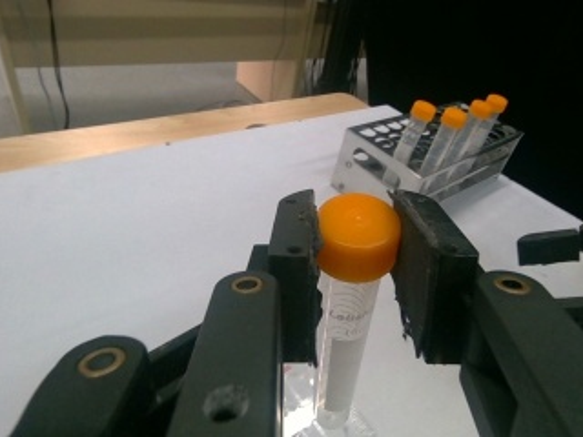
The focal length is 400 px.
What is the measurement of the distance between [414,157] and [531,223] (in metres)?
0.196

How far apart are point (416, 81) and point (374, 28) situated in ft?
0.973

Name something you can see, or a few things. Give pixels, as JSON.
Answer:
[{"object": "orange screw cap", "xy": [359, 235]}, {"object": "tube", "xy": [347, 335]}]

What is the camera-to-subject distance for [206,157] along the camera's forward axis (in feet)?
1.527

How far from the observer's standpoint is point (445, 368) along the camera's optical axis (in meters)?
0.295

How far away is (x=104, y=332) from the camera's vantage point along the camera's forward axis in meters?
0.277

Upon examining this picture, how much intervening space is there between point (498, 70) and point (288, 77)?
104.1 cm

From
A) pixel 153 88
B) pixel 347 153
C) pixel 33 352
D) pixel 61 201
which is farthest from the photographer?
pixel 153 88

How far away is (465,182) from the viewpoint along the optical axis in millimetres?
478

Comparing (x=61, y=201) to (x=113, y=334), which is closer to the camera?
(x=113, y=334)

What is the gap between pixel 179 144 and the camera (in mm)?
476

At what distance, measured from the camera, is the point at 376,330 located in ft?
1.029

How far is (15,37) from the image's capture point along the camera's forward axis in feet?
4.159

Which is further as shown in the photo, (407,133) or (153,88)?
(153,88)

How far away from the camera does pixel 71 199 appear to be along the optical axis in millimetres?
375

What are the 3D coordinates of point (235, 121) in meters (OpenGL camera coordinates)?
(-0.082, 0.145, -0.592)

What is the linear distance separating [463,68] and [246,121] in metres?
0.867

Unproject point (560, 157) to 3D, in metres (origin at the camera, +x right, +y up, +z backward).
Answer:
(0.688, 0.156, -0.969)
